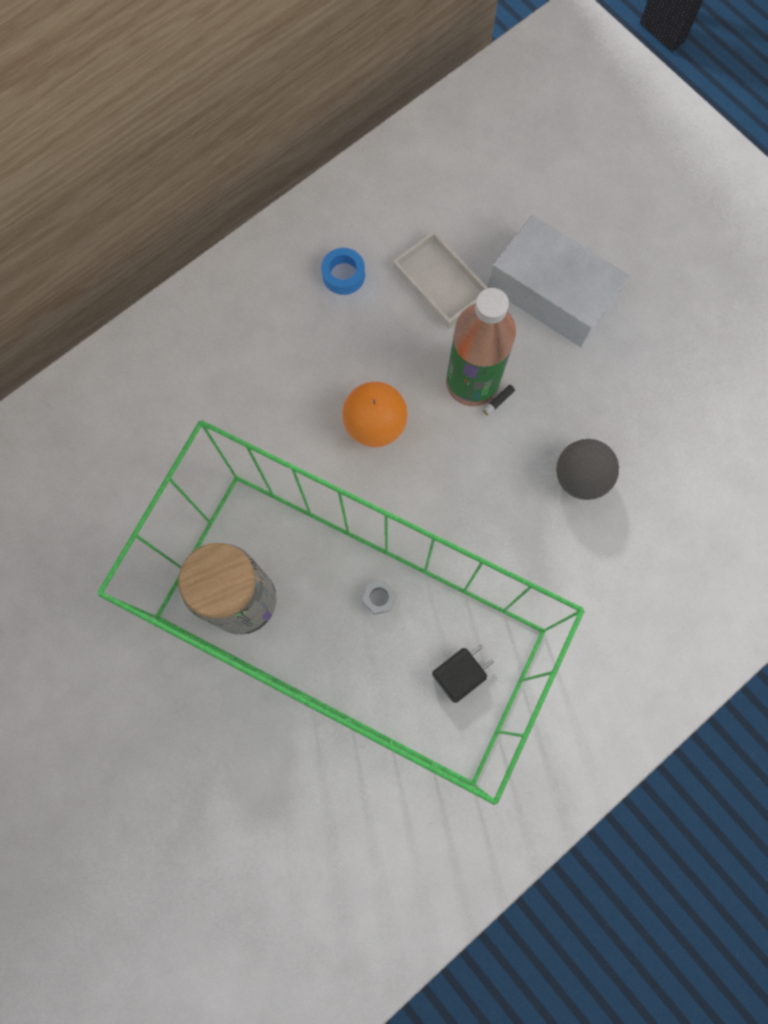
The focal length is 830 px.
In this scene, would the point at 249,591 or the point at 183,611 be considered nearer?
the point at 249,591

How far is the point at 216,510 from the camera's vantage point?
92.0 centimetres

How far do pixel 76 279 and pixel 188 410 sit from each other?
0.304 m

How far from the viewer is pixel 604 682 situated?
87.9 cm

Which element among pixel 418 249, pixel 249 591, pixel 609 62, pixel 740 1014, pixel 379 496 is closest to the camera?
pixel 249 591

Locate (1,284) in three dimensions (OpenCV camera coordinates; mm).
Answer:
(-468, -278, 1014)

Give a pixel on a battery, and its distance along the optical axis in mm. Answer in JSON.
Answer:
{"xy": [498, 400], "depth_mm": 944}

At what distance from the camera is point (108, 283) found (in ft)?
3.782

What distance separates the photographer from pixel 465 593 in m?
0.897

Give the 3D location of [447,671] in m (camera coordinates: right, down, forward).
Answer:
(0.066, 0.165, 0.857)

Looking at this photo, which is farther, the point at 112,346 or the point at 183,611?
the point at 112,346

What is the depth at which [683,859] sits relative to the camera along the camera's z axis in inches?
59.67

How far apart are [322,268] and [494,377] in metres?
0.256

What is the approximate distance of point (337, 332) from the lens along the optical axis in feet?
3.202

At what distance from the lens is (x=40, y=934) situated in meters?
0.823

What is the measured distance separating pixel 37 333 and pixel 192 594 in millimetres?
576

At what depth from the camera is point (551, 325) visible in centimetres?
96.8

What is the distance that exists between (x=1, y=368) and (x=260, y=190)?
1.475ft
